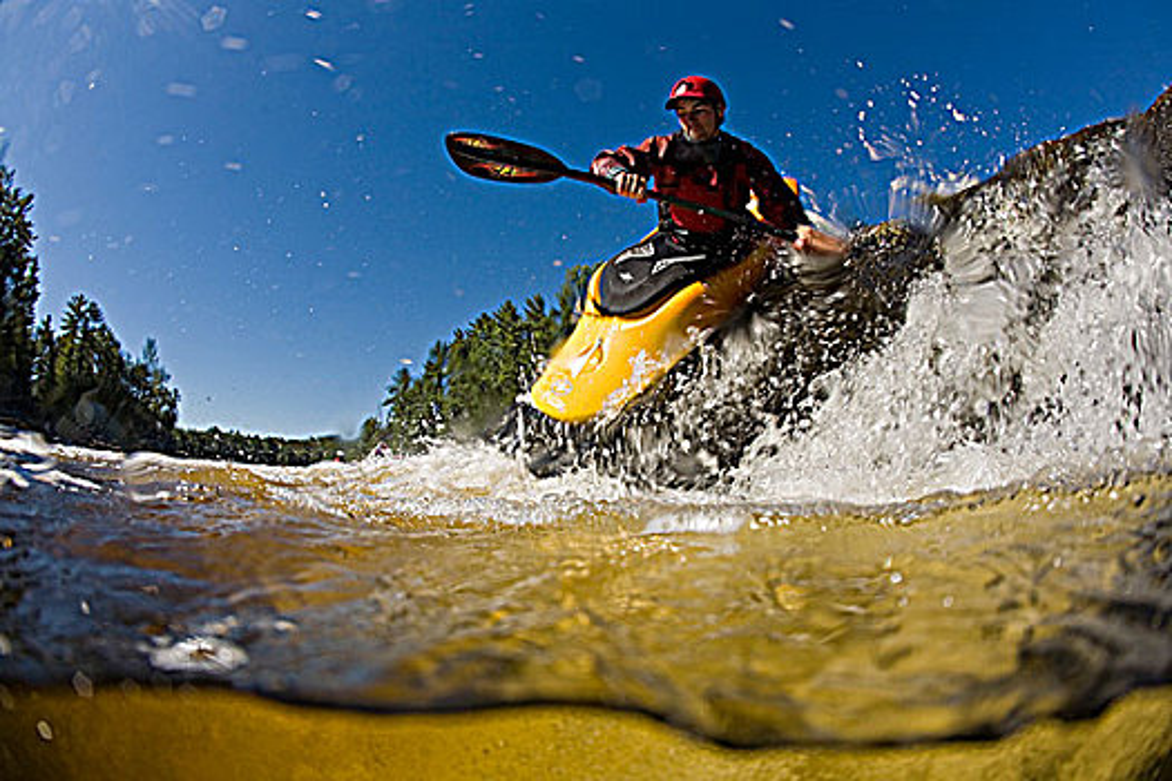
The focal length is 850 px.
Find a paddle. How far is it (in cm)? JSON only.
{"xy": [552, 168], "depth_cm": 387.2}
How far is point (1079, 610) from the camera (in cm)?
137.8
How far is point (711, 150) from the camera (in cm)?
348.2
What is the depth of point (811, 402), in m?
3.08
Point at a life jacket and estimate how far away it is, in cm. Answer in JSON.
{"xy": [702, 181], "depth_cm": 347.0}
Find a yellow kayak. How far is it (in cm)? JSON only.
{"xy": [639, 342], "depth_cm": 322.6}
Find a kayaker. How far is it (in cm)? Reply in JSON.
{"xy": [708, 175], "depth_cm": 346.8}
